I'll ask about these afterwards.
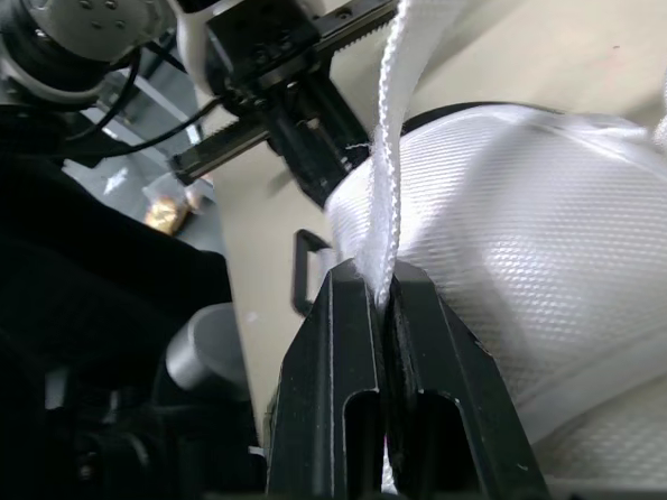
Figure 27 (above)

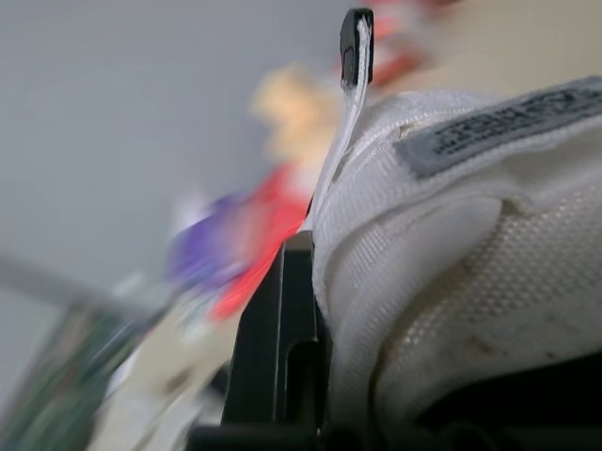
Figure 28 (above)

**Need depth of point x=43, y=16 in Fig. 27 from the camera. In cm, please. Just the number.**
21.6

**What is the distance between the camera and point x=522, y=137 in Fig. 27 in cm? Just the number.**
12.0

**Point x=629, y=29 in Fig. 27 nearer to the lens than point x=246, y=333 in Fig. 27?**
yes

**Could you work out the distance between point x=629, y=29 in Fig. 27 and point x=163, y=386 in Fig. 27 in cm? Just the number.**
40.4

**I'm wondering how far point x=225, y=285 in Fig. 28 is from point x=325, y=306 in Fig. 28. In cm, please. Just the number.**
38.2

